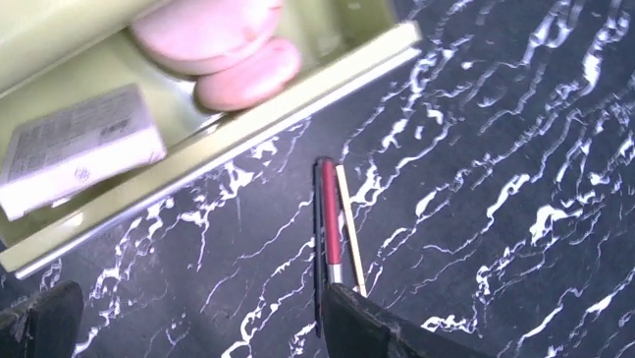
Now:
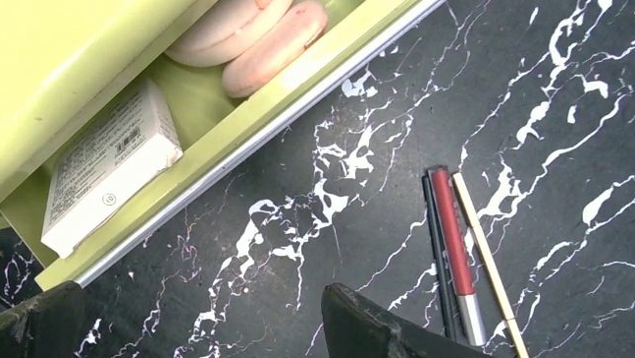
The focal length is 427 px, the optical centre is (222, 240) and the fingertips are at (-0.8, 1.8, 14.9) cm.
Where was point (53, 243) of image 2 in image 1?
[4, 201]
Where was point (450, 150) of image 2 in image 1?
[337, 146]
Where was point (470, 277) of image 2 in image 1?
[339, 250]
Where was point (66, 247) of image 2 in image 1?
[17, 209]
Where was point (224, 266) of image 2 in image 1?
[133, 226]
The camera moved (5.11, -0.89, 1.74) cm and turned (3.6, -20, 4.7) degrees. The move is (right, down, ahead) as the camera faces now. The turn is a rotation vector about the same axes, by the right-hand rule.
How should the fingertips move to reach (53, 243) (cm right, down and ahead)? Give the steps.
Same point in image 1: (4, 201)
Lens distortion: small
Without the rotation = (4, 201) rotated by (-3.6, 20, -4.7) degrees = (168, 241)
Disparity in x = 168 - 53 = 115 px
Pixels from centre = 168 - 222 = -54 px
Depth = (focal length * move right - pixels from centre * move ahead) / disparity = (427 * 5.11 - (-54) * 1.74) / 115 = (2181.97 - (-93.96)) / 115 = 2275.93 / 115 = 19.8 cm
Right of the camera = (x - centre x) * depth / focal length = (53 - 222) * 19.8 / 427 = -7.8 cm
Down from the camera = (y - centre y) * depth / focal length = (243 - 240) * 19.8 / 427 = 0.1 cm
Offset = (right, down, depth) - fingertips = (-7.8, 0.1, 19.8) - (-0.8, 1.8, 14.9) = (-7.0, -1.7, 4.9) cm
Between the fingers? no
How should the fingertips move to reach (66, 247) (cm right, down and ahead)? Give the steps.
Same point in image 1: (17, 209)
Lens distortion: small
Without the rotation = (17, 209) rotated by (-3.6, 20, -4.7) degrees = (179, 247)
Disparity in x = 179 - 66 = 113 px
Pixels from centre = 179 - 222 = -43 px
Depth = (focal length * move right - pixels from centre * move ahead) / disparity = (427 * 5.11 - (-43) * 1.74) / 113 = (2181.97 - (-74.82)) / 113 = 2256.79 / 113 = 20.0 cm
Right of the camera = (x - centre x) * depth / focal length = (66 - 222) * 20.0 / 427 = -7.3 cm
Down from the camera = (y - centre y) * depth / focal length = (247 - 240) * 20.0 / 427 = 0.3 cm
Offset = (right, down, depth) - fingertips = (-7.3, 0.3, 20.0) - (-0.8, 1.8, 14.9) = (-6.5, -1.5, 5.1) cm
Between the fingers? no
